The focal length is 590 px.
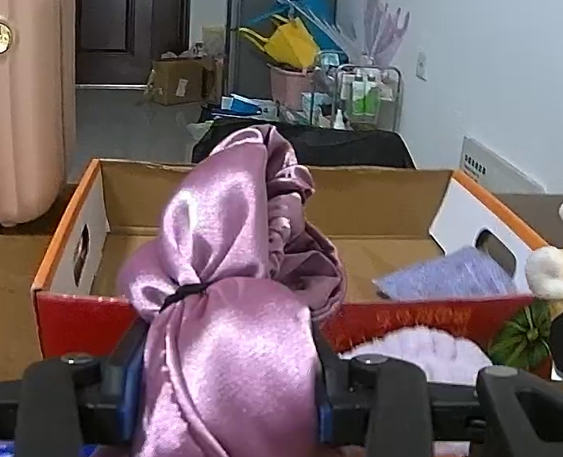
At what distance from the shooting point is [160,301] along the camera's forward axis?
14.0cm

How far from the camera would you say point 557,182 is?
1187 millimetres

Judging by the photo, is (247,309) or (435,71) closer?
(247,309)

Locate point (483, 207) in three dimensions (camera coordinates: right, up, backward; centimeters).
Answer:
(16.9, 1.6, -47.5)

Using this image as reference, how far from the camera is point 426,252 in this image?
0.533 meters

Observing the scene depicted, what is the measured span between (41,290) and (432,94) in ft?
5.618

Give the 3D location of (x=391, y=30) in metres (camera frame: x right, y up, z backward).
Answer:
(0.428, 0.747, -2.156)

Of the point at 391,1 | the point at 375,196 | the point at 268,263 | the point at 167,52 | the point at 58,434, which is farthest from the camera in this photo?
the point at 167,52

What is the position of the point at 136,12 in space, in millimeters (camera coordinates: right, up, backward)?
(-1144, 1723, -4419)

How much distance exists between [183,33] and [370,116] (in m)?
3.025

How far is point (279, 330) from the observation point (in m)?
0.116

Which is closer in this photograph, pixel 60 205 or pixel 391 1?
pixel 60 205

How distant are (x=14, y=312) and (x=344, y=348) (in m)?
0.230

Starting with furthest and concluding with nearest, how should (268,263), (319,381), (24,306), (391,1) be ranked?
(391,1) > (24,306) > (268,263) > (319,381)

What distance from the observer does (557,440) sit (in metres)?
0.086

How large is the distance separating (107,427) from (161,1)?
478.0 cm

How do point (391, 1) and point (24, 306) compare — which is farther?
point (391, 1)

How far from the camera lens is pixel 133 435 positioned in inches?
4.08

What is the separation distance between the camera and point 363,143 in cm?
128.7

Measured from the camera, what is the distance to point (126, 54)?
14.955 feet

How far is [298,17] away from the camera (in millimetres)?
2610

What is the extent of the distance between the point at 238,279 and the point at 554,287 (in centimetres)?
9.1

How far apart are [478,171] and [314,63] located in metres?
1.063
